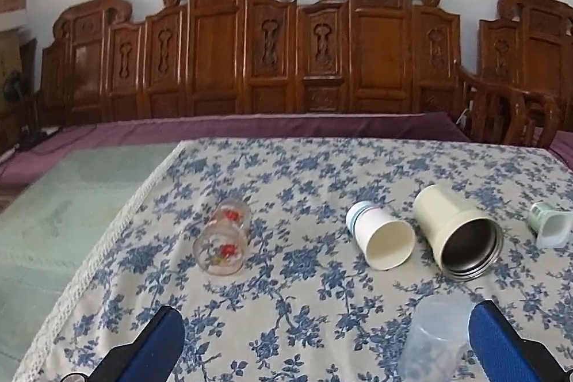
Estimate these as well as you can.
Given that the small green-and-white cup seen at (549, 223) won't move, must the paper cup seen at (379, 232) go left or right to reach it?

right

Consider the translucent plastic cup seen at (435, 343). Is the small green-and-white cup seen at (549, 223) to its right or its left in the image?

right

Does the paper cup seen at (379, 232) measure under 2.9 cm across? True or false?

false

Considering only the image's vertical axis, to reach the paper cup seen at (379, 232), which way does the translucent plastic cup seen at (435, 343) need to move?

up

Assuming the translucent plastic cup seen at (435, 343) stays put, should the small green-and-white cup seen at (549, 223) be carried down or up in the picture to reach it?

down

